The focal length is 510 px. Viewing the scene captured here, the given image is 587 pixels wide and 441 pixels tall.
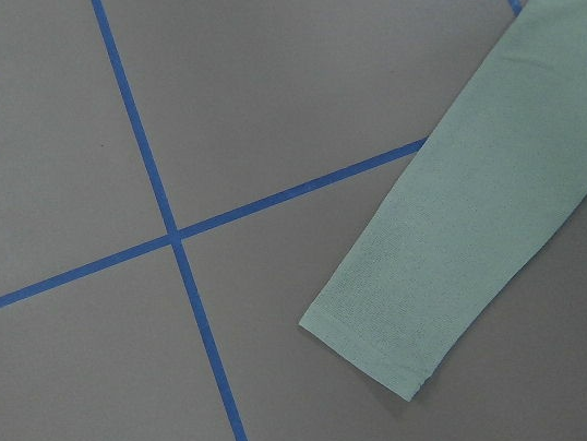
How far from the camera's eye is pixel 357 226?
0.479 metres

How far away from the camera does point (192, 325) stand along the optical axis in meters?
0.468

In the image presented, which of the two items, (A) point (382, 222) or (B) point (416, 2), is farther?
(B) point (416, 2)

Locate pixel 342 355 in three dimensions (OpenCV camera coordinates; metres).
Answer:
(0.044, 0.121, 0.460)

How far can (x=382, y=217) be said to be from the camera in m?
0.479

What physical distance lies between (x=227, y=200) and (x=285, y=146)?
7.7 centimetres

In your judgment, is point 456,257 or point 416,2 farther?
point 416,2

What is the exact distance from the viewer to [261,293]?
0.472m

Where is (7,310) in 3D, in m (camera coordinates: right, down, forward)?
(-0.270, 0.085, 0.476)

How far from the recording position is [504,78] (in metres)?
0.498

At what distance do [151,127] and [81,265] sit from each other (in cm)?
15.0

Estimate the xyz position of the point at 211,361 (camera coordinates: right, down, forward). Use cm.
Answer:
(-7.5, 12.9, 46.3)

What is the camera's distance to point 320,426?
45.2 centimetres

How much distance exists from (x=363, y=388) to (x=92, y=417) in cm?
24.6

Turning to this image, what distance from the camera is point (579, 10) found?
51.0 centimetres

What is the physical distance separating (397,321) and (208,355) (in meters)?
0.174

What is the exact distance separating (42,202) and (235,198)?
189 millimetres

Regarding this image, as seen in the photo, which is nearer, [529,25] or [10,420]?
[10,420]

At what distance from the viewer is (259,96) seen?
502 millimetres

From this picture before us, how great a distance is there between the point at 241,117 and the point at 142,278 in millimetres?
183

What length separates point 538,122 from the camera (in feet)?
1.600
